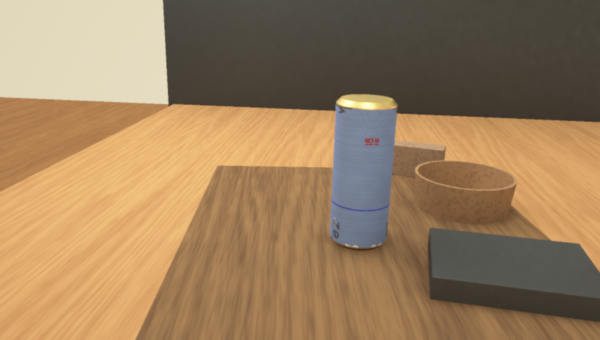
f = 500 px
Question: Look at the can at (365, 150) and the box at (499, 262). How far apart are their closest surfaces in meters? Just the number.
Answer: 0.04

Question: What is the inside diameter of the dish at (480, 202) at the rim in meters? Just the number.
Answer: 0.10

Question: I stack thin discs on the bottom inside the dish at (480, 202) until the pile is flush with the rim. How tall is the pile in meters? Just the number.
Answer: 0.04

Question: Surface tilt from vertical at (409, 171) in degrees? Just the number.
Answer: 0

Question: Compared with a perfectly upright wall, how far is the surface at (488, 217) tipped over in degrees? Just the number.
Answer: 7

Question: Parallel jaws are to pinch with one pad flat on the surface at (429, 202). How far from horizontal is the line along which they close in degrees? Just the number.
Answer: 7

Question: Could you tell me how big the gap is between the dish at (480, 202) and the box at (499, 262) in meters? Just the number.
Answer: 0.06

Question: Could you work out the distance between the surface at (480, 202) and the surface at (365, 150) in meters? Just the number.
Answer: 0.16

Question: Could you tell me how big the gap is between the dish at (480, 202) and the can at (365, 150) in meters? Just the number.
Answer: 0.08

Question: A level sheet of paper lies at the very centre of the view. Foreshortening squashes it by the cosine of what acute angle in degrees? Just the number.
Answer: 73

